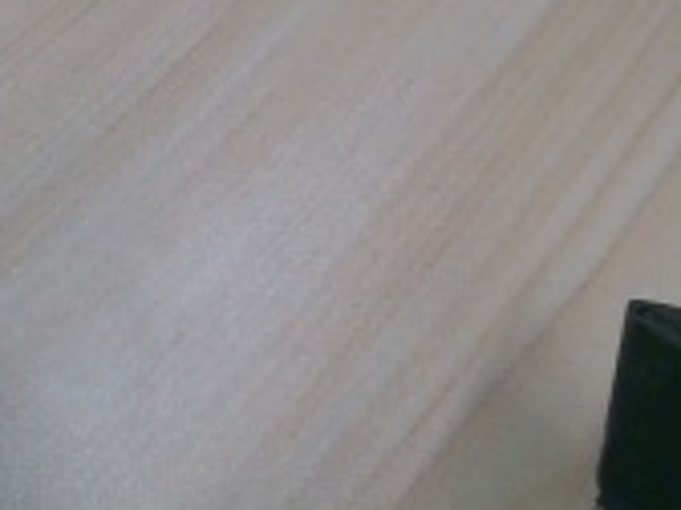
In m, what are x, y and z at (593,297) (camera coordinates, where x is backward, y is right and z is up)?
(-0.126, 0.033, -0.006)

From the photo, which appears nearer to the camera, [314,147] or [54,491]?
[54,491]

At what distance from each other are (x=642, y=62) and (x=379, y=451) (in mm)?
79

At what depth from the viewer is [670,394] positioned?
8.6 cm

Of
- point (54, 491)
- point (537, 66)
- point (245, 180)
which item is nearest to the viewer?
point (54, 491)

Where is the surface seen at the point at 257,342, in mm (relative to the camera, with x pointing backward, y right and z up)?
(-113, -11, -11)

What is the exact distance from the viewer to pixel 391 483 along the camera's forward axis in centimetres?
10.7

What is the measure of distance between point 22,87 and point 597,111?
0.285 ft

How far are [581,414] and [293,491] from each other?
38 mm

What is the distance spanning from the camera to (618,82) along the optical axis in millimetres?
147

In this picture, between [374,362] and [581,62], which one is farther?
[581,62]

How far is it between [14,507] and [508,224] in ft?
0.251

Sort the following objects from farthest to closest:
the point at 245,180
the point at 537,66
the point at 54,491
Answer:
the point at 537,66 → the point at 245,180 → the point at 54,491

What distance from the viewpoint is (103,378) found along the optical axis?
107 mm

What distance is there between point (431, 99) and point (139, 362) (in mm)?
61

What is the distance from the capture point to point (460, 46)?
14.6 centimetres

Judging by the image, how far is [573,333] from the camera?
12.2 centimetres

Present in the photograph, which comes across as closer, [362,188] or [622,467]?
[622,467]

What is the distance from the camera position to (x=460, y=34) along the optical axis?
0.147m

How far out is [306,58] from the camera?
0.457 feet

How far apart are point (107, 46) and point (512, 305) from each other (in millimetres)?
71

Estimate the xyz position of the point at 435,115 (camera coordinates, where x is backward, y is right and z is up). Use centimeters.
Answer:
(-13.7, 1.3, 2.1)

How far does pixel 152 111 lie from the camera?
0.424ft
